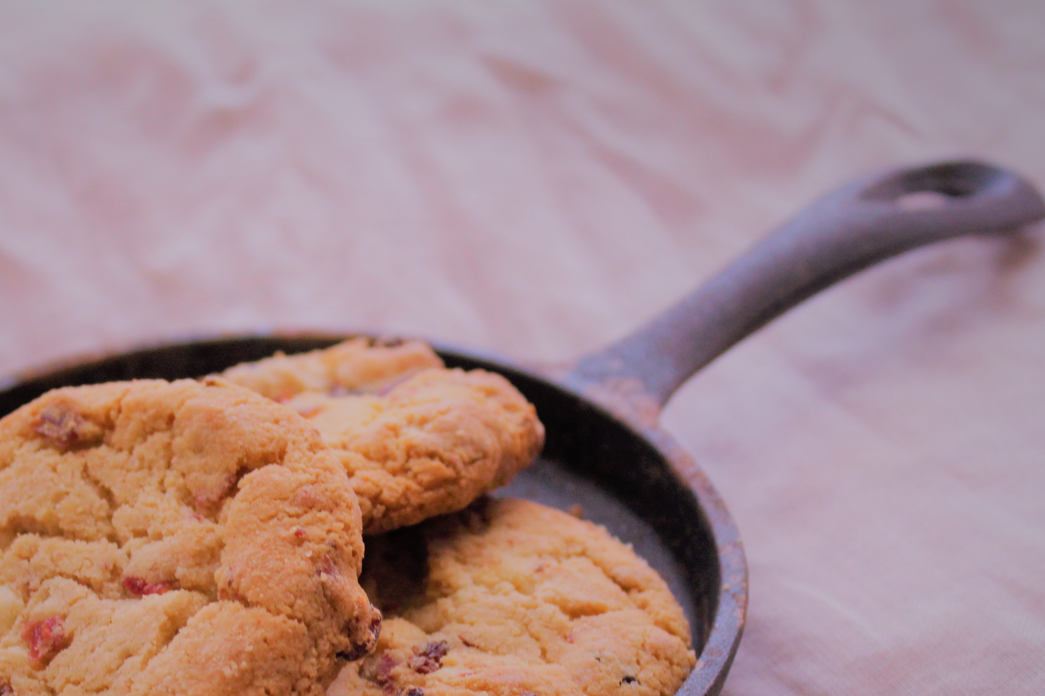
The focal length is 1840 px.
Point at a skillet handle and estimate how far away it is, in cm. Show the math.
Location: (806, 268)
Edges: (573, 387), (1006, 170)
Size in the image = √((1006 - 573)² + (387 - 170)²) = 484 px
True size ≈ 9.5 cm
Distance from the camera = focal length × true size / size in the image = 1840 × 9.5 / 484 = 36.1 cm
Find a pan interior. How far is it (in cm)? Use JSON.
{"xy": [555, 480], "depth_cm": 33.7}
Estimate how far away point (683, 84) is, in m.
0.464
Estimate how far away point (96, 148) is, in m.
0.457
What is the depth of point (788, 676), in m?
0.305
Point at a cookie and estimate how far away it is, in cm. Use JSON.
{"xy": [104, 616], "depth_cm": 26.4}
